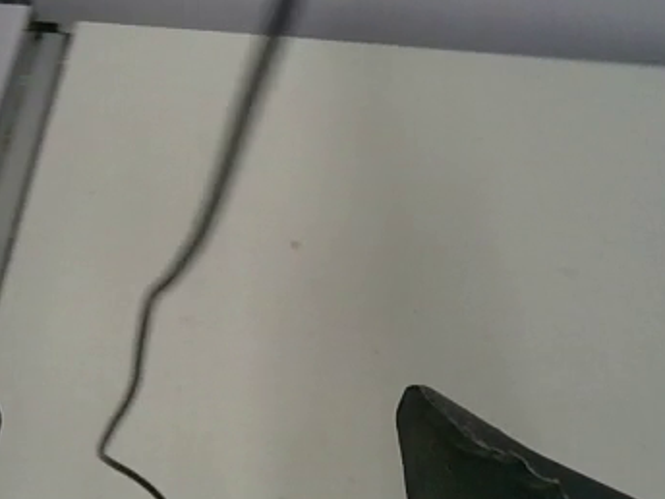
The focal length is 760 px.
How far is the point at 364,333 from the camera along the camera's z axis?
1.740 ft

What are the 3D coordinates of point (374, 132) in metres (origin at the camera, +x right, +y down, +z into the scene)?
(0.033, -0.097, 0.662)

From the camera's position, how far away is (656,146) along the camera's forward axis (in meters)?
0.701

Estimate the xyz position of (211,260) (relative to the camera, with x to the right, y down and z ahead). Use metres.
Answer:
(-0.089, 0.008, 0.551)

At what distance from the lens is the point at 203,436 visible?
46.2cm

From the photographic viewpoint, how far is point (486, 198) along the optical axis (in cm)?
63.1

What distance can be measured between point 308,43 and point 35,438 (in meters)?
0.448

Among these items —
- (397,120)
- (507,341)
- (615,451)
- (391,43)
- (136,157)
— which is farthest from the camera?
(391,43)

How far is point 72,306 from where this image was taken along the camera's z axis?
0.506 metres

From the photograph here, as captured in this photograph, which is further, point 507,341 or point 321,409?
point 507,341

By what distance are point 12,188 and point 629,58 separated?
59.9 centimetres

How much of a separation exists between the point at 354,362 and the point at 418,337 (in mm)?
51

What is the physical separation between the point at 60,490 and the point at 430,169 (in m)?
0.385

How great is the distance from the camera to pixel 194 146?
622 millimetres

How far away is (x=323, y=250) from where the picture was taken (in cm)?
57.2

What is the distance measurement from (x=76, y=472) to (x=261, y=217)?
0.240 m

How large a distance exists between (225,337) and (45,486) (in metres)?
0.153

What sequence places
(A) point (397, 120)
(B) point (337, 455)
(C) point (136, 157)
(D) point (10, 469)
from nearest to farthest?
(D) point (10, 469), (B) point (337, 455), (C) point (136, 157), (A) point (397, 120)

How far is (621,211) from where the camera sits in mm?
643

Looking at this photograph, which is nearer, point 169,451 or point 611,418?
point 169,451

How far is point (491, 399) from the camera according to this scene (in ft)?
1.684

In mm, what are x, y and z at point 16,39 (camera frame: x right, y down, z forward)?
(-287, -191, 673)
